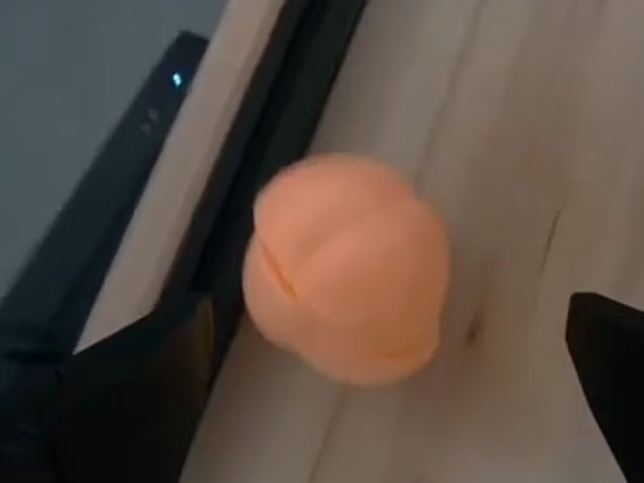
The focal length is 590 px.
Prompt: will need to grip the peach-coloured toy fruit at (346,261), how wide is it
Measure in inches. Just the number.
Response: 1.9

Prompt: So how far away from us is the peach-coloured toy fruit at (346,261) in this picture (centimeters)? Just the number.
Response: 12.8

